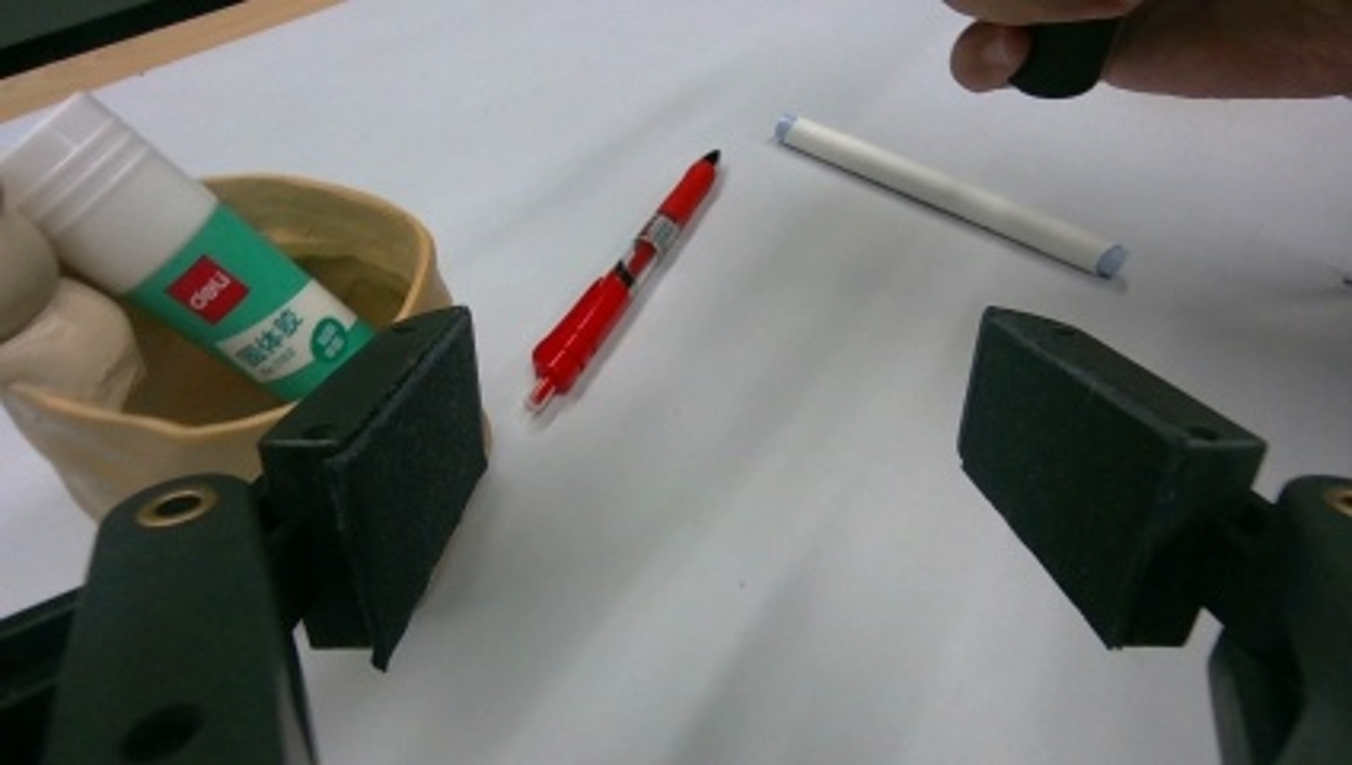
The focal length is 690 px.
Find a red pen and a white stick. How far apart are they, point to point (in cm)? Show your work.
Red pen: at (620, 285), depth: about 22.8 cm
White stick: at (948, 192), depth: about 26.8 cm
Difference across the image: about 13.1 cm
Depth difference = 26.8 - 22.8 = 4.0 cm
Distance = sqrt(difference across the image^2 + depth difference^2) = sqrt(13.1^2 + 4.0^2) = 13.7 cm
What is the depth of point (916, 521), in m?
0.18
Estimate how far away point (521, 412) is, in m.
0.20
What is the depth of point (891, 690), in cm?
15.4
